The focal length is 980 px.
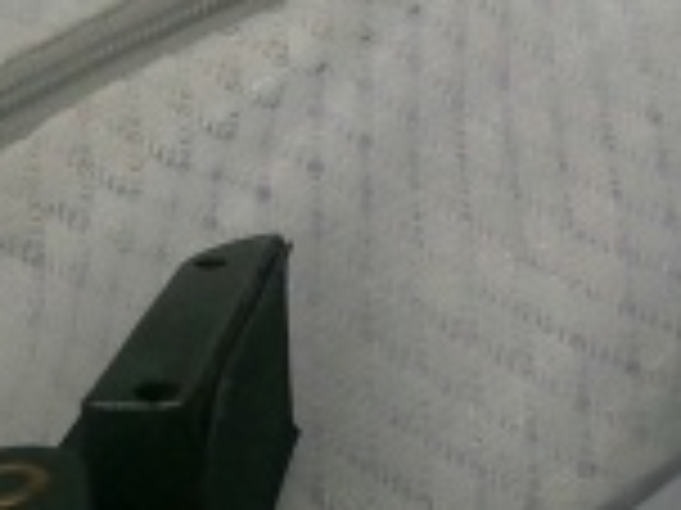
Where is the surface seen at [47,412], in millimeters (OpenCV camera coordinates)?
(-35, 19, 123)

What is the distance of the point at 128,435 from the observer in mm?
72

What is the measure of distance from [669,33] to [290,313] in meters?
0.064

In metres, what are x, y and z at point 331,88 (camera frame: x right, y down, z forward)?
(-0.001, -0.022, 0.132)

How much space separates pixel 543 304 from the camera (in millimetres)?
120

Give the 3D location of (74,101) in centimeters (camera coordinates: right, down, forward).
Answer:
(-3.6, -2.1, 13.9)

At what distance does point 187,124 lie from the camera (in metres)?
0.134

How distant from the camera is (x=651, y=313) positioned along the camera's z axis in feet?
0.387

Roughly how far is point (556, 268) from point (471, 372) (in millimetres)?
17

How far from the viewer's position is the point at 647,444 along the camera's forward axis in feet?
0.368

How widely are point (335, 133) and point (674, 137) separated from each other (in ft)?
0.146

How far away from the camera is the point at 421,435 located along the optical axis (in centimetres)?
11.6

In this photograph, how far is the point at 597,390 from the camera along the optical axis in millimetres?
115

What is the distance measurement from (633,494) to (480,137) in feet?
0.163

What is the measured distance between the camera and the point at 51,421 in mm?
122

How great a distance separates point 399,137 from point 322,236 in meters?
0.017

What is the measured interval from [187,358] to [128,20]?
0.259 feet

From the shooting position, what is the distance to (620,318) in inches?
4.65
